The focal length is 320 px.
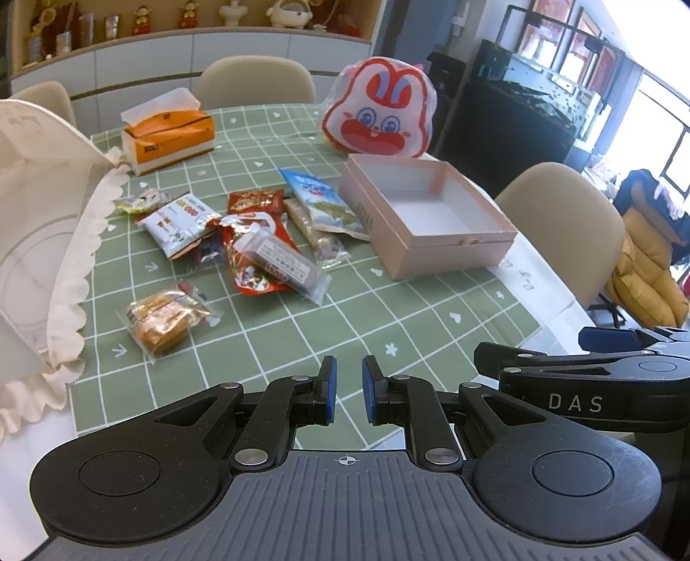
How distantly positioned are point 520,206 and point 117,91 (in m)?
1.51

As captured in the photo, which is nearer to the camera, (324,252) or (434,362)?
(434,362)

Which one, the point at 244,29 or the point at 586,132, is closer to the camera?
the point at 244,29

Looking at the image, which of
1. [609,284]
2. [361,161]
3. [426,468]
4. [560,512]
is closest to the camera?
[560,512]

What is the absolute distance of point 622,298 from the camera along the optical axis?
4.157ft

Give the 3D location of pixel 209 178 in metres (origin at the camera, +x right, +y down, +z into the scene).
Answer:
(-0.214, -0.167, 0.455)

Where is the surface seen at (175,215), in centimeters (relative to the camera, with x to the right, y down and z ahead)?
(-20.2, -8.3, 33.8)

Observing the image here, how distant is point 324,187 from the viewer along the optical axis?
461 millimetres

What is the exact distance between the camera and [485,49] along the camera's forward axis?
1.72 metres

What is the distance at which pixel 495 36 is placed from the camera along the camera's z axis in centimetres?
173.7

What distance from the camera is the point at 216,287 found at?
1.050 ft

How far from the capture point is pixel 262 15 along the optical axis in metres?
1.08

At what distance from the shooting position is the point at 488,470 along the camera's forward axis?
0.174 feet

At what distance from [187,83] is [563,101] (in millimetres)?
2226

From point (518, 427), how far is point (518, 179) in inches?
37.01

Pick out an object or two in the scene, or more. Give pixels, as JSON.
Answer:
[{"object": "cream lace-edged cover", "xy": [47, 225]}]

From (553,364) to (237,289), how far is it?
0.870ft

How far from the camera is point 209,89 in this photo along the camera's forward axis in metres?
0.77
